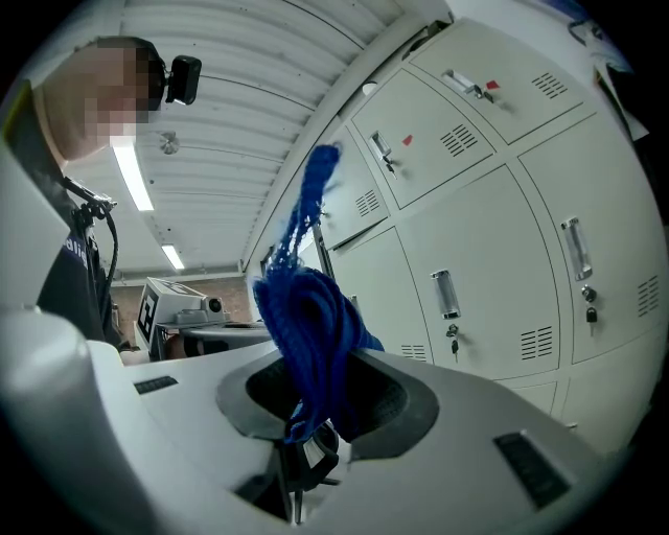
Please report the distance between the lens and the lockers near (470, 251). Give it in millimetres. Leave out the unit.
258
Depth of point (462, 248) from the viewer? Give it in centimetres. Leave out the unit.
27.1
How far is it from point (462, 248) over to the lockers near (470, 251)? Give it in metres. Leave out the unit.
0.018
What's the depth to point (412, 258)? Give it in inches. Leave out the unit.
14.2
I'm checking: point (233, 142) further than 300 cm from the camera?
No.
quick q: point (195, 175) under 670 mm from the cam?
No.
